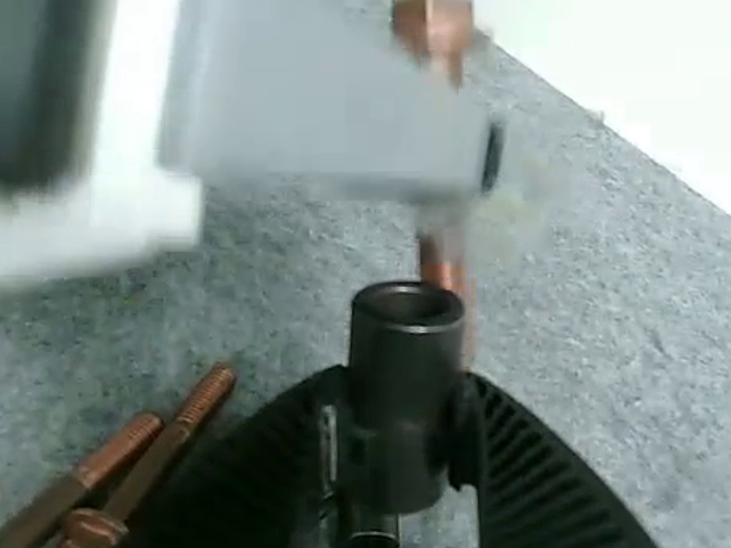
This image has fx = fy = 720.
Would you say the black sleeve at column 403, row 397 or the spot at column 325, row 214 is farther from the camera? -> the spot at column 325, row 214
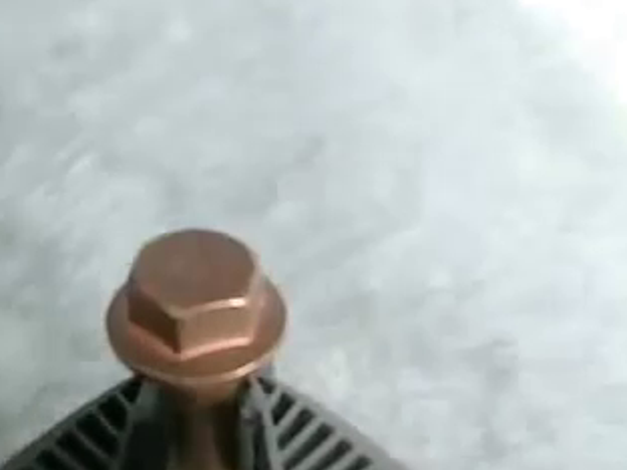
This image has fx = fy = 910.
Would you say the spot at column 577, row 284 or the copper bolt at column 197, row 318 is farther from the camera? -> the spot at column 577, row 284
